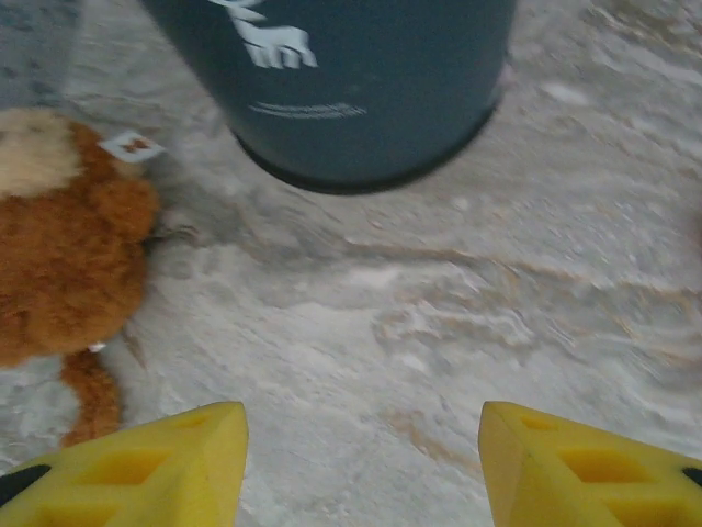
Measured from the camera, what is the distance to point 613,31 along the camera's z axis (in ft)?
1.052

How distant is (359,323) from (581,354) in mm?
143

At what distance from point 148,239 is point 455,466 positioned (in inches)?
10.99

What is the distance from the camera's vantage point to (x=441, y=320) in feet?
0.943

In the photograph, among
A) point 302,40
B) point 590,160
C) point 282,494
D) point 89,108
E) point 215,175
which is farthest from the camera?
point 89,108

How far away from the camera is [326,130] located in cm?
24.5

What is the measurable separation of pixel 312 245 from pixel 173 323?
118mm

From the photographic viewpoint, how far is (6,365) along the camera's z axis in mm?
263

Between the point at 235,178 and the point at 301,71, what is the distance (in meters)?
0.161

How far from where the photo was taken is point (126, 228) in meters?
0.297

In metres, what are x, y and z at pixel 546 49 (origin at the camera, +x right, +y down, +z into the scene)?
(0.146, -0.164, 0.326)

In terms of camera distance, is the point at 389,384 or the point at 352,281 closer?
the point at 389,384

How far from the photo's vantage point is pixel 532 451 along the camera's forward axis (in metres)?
0.067

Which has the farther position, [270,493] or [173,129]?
[173,129]

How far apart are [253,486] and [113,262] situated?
0.174 m

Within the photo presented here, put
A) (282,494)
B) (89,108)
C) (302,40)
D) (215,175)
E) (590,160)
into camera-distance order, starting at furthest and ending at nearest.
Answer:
(89,108), (215,175), (590,160), (282,494), (302,40)

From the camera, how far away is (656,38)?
31.3 centimetres

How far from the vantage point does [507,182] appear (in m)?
0.304

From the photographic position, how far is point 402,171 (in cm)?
30.4

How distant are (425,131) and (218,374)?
216 millimetres

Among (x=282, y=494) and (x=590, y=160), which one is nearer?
(x=282, y=494)

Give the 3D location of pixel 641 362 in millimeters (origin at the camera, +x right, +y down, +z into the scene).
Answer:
(175, 60, 261)

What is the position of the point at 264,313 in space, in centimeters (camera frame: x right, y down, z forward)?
(-6.6, 3.5, 30.9)
